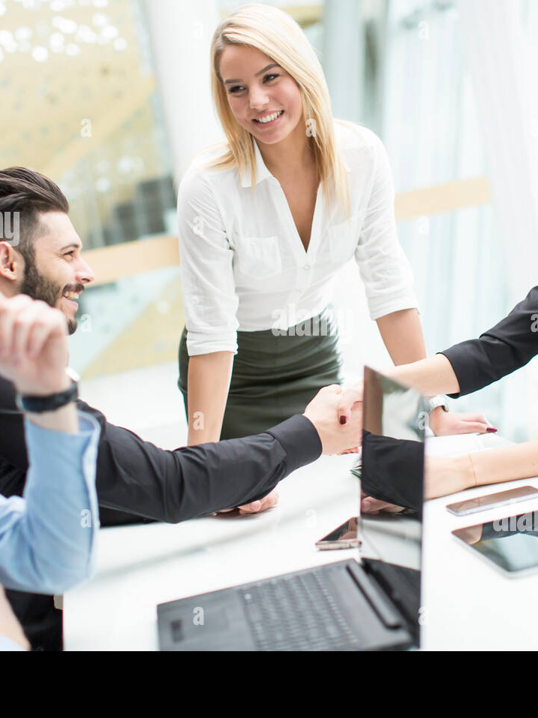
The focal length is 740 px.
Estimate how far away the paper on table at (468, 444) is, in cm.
164.3
